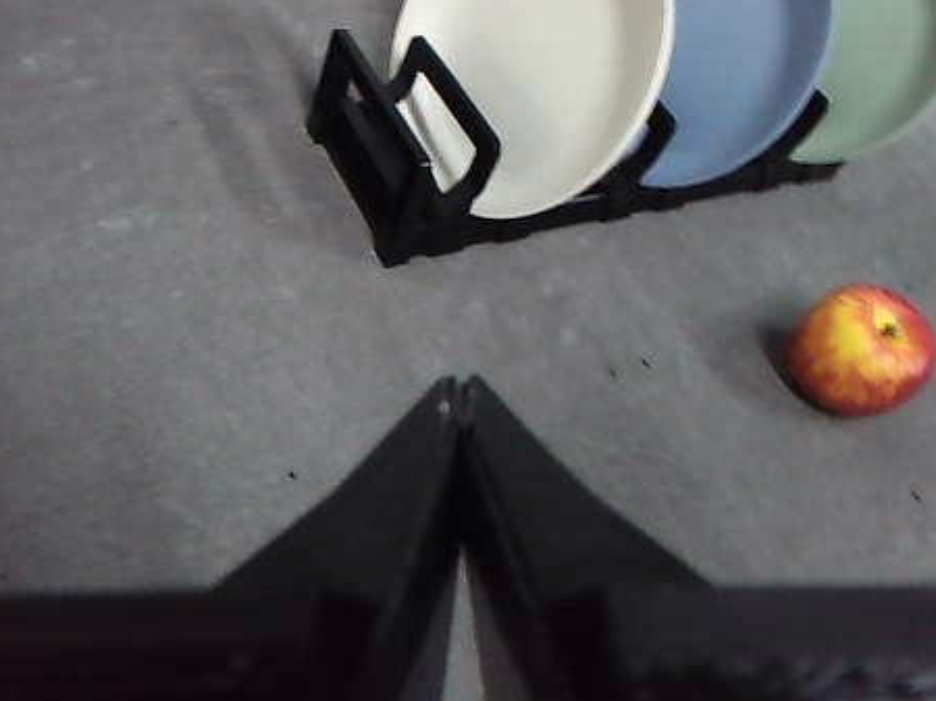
I need the width of the red apple located at [864, 346]. Reply in plain English.
The physical width of the red apple located at [864, 346] comes out to 0.080 m.
Please compute the straight-line distance between the yellow plate located at [535, 36] and the black plate rack located at [402, 161]. Reply in plain English.
Taking depth into account, the yellow plate located at [535, 36] and the black plate rack located at [402, 161] are 0.117 m apart.
